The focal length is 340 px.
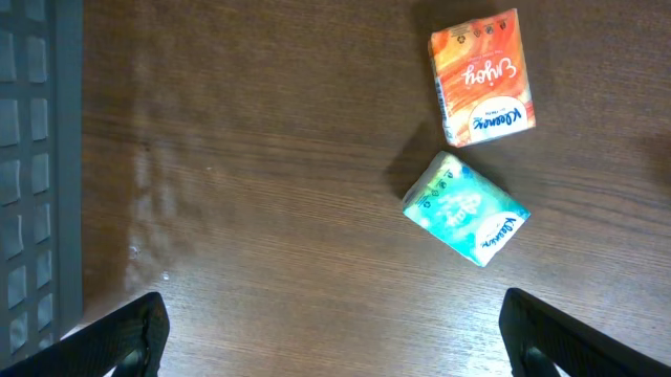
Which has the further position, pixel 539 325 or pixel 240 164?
pixel 240 164

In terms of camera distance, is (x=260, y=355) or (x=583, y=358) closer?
(x=583, y=358)

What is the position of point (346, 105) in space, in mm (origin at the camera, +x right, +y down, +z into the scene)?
(7, -63, 252)

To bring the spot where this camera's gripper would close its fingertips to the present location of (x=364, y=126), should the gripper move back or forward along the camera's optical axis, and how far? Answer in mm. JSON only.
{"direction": "forward", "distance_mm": 160}

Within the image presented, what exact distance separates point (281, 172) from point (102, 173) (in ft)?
0.497

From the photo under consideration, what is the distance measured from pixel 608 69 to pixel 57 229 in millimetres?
417

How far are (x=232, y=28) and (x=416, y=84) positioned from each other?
0.139 meters

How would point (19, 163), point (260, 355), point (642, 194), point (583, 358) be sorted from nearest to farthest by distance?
point (583, 358) < point (19, 163) < point (642, 194) < point (260, 355)

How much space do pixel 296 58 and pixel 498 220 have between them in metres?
0.184

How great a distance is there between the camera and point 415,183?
0.261 m

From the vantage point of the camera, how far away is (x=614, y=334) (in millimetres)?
282

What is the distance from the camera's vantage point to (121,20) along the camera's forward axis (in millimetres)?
249

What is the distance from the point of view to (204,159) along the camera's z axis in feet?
0.888

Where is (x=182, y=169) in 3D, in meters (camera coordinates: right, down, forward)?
(-0.124, -0.017, 0.274)

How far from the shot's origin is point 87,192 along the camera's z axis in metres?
0.284

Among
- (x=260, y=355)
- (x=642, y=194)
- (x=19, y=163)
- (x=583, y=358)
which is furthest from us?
(x=260, y=355)

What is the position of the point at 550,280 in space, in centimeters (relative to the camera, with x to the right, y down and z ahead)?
(17.4, 7.4, 27.4)

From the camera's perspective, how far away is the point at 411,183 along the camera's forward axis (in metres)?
0.264

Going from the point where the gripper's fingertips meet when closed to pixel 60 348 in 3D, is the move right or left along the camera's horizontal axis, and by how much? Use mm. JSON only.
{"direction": "left", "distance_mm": 52}

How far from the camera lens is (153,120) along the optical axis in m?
0.266

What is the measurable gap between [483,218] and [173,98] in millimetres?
246

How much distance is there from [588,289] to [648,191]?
88 mm

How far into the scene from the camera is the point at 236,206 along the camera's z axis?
0.914 feet

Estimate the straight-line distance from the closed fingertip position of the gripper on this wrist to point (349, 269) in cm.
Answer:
19.3

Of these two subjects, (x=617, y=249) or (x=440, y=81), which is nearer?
(x=440, y=81)

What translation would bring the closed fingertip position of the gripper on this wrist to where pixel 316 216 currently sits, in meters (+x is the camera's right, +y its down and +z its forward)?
(-0.016, -0.012, 0.180)

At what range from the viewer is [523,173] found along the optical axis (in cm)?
25.5
